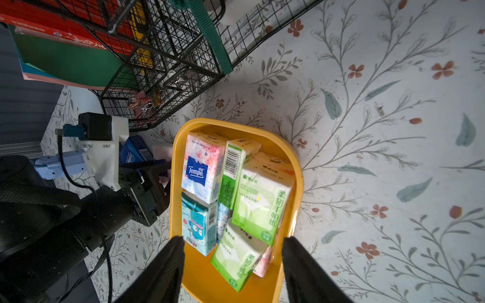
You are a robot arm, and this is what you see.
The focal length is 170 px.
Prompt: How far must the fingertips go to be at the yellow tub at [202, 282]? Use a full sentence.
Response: The straight-line distance between the gripper tips and the yellow tub at [202, 282] is 227mm.

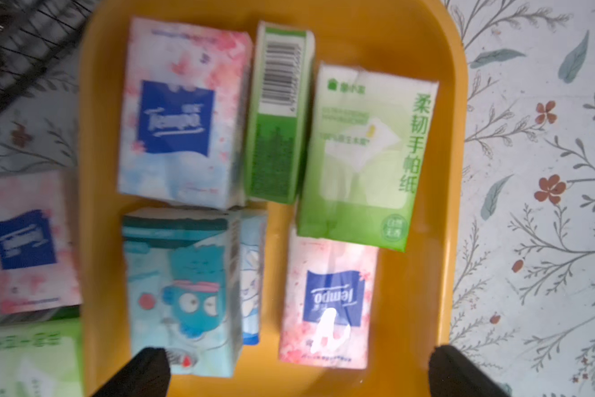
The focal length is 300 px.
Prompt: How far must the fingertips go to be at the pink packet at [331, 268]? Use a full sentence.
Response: The straight-line distance between the gripper tips and the pink packet at [331, 268] is 72mm.

